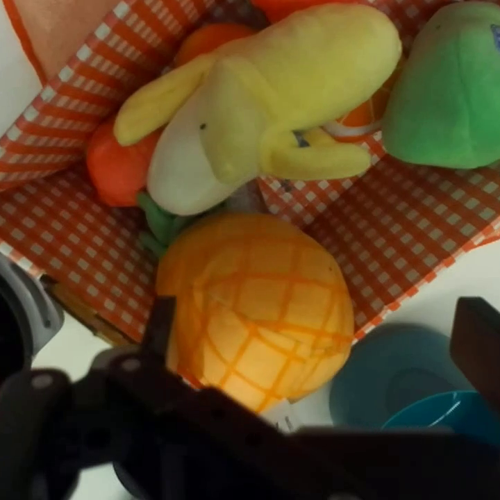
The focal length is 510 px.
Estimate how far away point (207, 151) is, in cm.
17.0
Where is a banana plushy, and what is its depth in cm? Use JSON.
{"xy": [285, 78], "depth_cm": 19.7}
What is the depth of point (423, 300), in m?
0.353
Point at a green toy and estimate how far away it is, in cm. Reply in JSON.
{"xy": [471, 99], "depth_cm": 20.8}
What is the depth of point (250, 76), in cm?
19.3
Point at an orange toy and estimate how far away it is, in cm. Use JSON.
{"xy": [116, 162], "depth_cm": 25.0}
